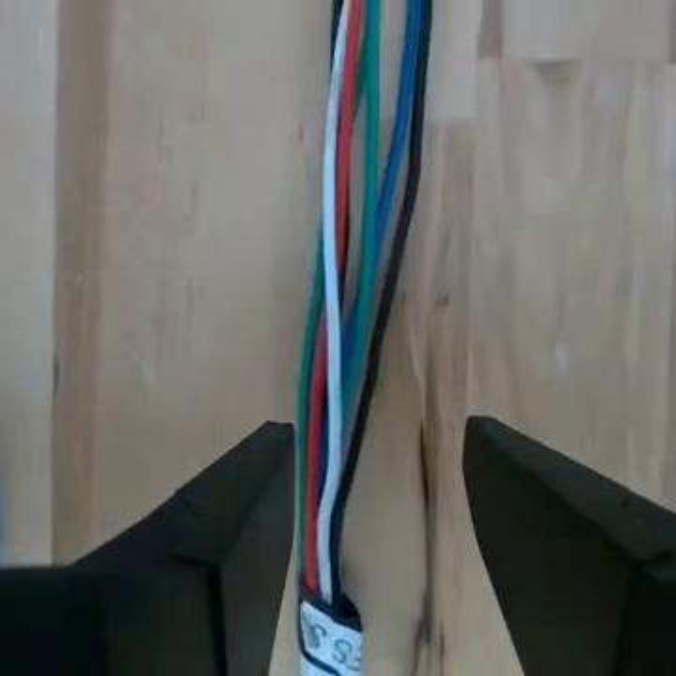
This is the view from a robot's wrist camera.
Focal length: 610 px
**How far should the fingers shift up or down, in the wrist frame, to be in line with the little labelled tag near [333, 641]? Answer in a sentence.**
In the wrist camera image, the vertical offset of the little labelled tag near [333, 641] from the gripper's pointing line is 4.8 centimeters down.

**Which way should I jog the tool to line it up with the little labelled tag near [333, 641], left or right? Answer in a sentence.**
To bring the tool in line with the little labelled tag near [333, 641], nudge it left.

